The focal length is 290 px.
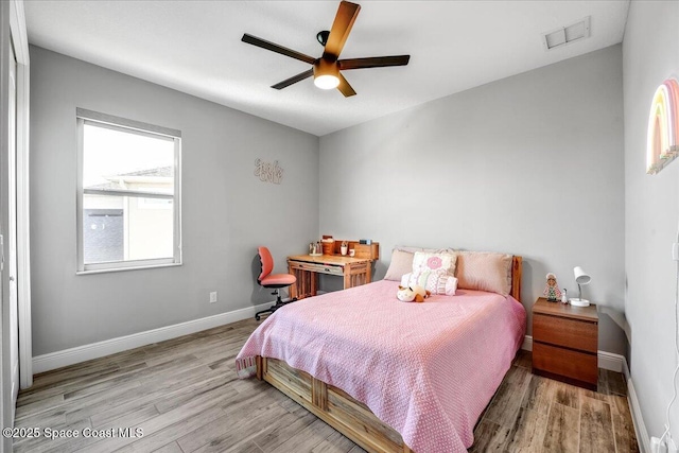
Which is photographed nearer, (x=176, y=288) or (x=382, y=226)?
(x=176, y=288)

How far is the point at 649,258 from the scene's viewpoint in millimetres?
1571

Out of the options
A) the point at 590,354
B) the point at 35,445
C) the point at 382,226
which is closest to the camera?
the point at 35,445

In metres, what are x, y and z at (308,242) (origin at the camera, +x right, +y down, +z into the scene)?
(-0.51, 0.26, 4.75)

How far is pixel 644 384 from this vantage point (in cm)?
166

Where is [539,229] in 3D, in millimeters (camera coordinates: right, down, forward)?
(1910, 30, 2793)

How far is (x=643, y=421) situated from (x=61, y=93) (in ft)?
15.6

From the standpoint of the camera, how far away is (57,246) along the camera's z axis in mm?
2527

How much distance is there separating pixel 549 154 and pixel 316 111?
2.65m

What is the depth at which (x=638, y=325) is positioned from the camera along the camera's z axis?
1.87 m

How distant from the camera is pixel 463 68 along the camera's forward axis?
9.20 feet

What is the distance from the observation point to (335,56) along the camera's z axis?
211 centimetres

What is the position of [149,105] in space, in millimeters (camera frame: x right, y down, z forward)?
(-1984, -1260, 3047)

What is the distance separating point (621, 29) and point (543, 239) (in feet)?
5.68

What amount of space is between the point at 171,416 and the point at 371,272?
2805 millimetres

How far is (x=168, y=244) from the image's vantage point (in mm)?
3271

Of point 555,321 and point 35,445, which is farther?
point 555,321

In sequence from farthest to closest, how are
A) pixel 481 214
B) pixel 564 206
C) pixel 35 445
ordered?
pixel 481 214 > pixel 564 206 > pixel 35 445

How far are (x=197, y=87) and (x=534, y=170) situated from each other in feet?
11.7

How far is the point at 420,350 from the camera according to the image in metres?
1.53

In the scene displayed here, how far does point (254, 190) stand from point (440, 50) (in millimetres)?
2699

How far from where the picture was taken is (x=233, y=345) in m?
3.03
